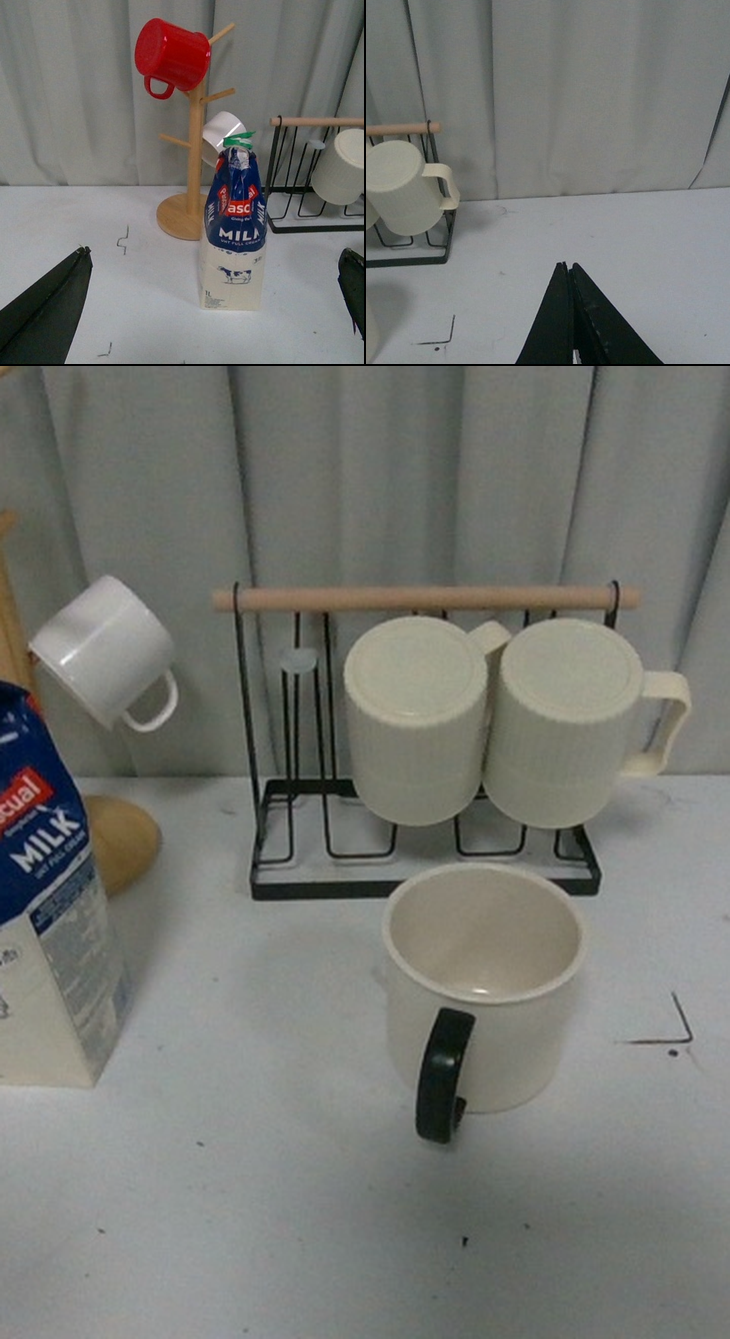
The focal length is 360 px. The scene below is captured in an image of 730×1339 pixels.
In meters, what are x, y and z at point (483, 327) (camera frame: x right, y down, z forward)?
(-0.071, 0.161, 0.383)

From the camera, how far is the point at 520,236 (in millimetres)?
519

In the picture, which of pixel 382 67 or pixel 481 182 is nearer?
pixel 382 67

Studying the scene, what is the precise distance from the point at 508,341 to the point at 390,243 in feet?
0.752

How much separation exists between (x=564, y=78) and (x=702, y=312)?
33.0cm

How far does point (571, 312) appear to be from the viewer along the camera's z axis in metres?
0.077

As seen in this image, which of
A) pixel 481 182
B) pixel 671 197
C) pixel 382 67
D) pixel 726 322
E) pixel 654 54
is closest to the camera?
pixel 726 322

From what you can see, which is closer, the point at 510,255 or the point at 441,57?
the point at 441,57

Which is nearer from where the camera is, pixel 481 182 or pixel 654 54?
pixel 654 54

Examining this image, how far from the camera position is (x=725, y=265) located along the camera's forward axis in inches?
18.71

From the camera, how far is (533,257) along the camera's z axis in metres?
0.481

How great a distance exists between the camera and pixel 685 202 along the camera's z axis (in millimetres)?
598

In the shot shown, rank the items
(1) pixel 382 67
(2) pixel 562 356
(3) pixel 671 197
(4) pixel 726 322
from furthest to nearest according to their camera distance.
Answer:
(3) pixel 671 197, (1) pixel 382 67, (4) pixel 726 322, (2) pixel 562 356

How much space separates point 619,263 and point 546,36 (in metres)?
0.304

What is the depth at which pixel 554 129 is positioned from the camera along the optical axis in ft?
1.696

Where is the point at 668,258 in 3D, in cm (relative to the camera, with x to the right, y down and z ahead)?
(16.1, 10.3, 48.5)

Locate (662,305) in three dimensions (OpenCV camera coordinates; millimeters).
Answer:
(133, 144, 416)

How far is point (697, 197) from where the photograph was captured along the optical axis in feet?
1.997

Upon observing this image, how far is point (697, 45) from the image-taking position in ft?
1.519

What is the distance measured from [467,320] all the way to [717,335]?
0.273m

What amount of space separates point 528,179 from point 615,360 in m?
0.511

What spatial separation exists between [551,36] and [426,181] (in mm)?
229

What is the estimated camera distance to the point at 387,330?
0.376m
